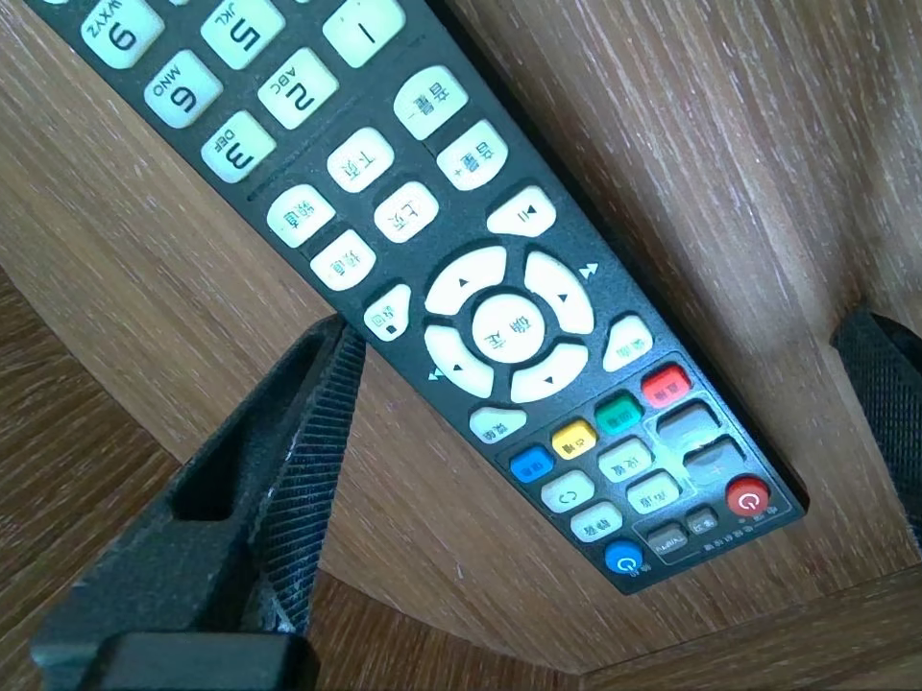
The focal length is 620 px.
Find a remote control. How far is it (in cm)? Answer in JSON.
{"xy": [333, 107], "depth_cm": 8.8}
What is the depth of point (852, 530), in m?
0.146
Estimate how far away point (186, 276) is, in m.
0.132
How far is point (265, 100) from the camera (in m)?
0.089
